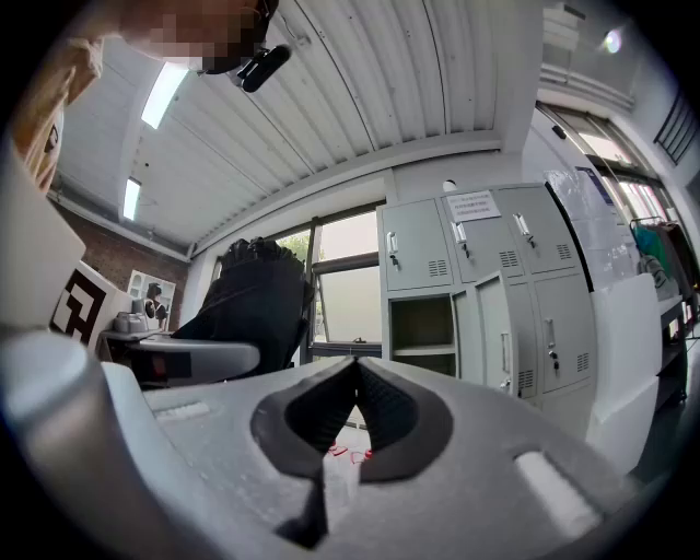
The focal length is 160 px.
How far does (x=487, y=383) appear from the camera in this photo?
13.13 inches

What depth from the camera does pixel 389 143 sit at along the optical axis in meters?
1.378

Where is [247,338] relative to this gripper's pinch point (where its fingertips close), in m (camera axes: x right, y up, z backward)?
(-0.077, 0.003, -0.010)

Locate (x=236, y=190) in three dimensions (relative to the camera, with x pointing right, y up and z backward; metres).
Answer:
(-1.591, 1.191, -1.869)

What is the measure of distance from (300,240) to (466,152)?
2.176 m

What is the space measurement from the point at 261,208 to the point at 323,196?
0.948m

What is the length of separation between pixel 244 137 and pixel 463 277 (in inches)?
85.82

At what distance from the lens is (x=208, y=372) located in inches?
3.47

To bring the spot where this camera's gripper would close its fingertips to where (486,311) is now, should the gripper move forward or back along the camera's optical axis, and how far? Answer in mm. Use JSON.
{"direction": "forward", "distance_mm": 279}

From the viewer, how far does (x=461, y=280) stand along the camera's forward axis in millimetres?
558

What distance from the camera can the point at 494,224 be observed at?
54.7 cm

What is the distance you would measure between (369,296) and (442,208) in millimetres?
1113

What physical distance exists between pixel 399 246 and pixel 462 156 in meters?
1.393

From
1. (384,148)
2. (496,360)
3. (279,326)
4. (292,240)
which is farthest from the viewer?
(292,240)

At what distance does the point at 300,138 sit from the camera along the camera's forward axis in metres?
1.325

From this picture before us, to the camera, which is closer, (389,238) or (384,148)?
(389,238)

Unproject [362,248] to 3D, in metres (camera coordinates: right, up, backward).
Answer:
(0.114, 0.292, -1.708)

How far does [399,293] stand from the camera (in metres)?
0.644

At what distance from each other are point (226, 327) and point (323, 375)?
0.092m

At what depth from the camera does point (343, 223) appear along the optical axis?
1929mm

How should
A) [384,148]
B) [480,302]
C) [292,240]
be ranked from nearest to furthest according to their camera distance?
[480,302], [384,148], [292,240]

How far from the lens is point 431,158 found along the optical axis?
1315mm

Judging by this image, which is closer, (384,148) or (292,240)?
(384,148)

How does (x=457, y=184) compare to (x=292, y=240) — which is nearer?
(x=457, y=184)

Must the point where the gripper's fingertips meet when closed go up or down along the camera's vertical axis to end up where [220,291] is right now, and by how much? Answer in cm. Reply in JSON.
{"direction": "up", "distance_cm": 4.1}

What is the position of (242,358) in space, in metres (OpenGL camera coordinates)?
(-0.086, -0.064, -0.108)

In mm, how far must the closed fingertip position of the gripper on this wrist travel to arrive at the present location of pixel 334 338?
1709
